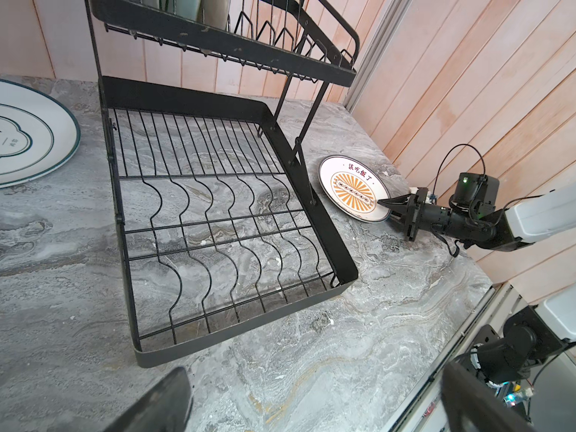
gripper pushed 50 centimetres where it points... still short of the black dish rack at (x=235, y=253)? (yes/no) No
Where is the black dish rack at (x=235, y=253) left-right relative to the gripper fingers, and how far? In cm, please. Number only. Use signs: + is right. -11.8
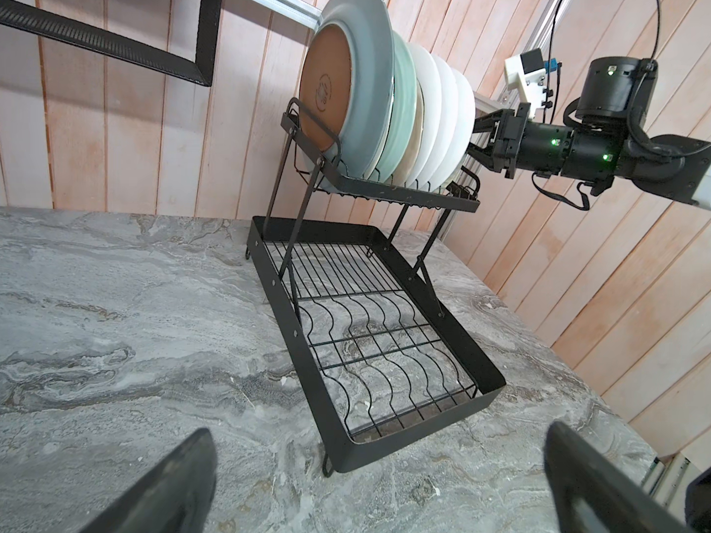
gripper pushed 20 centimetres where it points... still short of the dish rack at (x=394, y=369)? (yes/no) Yes
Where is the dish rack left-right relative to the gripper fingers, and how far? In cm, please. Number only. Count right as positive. 2.8
